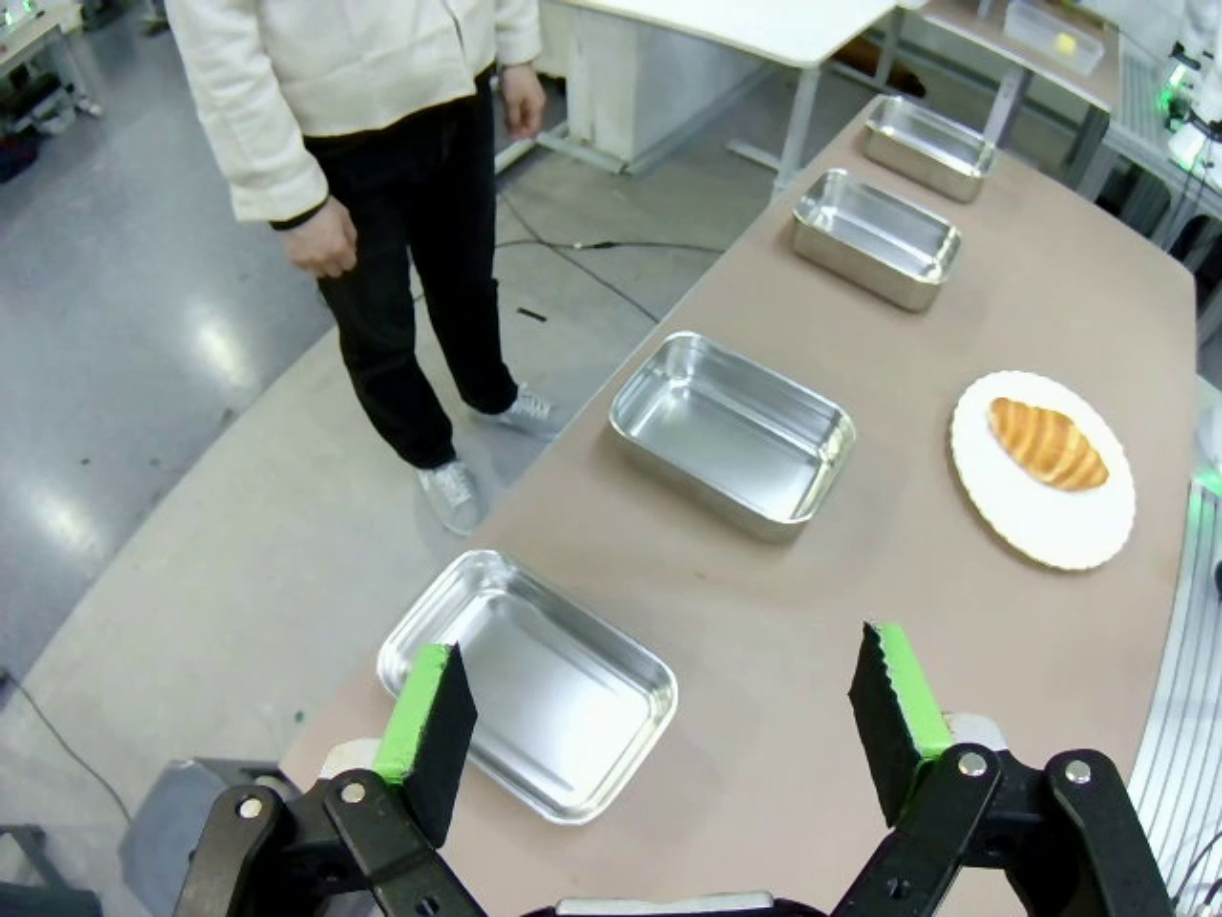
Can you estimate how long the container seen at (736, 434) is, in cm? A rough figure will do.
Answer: Around 19 centimetres
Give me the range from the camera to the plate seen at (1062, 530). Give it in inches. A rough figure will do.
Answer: Around 22 inches
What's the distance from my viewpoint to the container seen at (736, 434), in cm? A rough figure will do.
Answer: Around 60 centimetres
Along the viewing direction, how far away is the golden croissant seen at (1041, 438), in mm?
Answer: Around 572 millimetres
